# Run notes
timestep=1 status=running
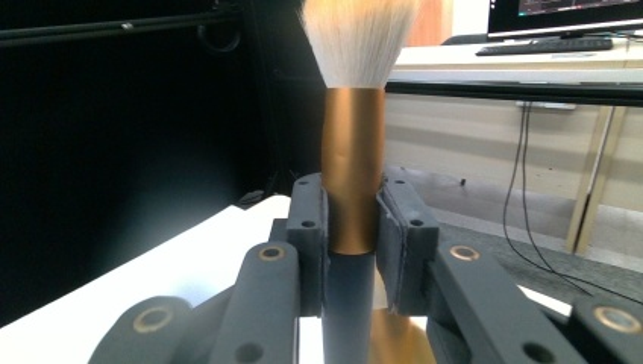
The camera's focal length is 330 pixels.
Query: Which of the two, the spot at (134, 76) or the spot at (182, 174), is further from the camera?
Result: spot at (182, 174)
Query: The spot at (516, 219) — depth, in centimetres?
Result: 148.7
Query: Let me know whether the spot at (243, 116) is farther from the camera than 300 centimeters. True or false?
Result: false
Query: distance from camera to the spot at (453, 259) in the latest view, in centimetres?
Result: 6.7
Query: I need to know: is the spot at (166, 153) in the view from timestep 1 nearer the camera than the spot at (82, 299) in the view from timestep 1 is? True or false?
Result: false
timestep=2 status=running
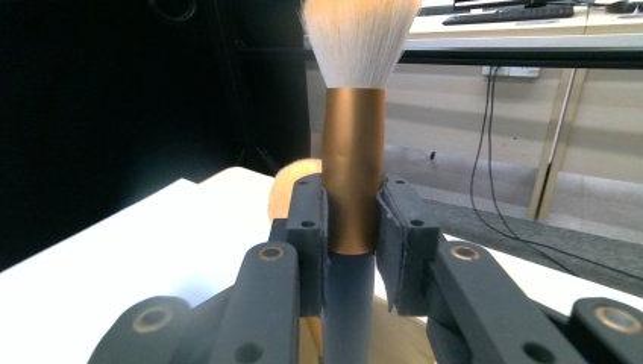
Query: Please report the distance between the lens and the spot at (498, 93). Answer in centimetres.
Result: 116.6
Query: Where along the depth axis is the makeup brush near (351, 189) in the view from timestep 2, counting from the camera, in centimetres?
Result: 8.6
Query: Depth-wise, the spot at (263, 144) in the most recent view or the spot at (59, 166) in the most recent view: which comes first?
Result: spot at (59, 166) in the most recent view
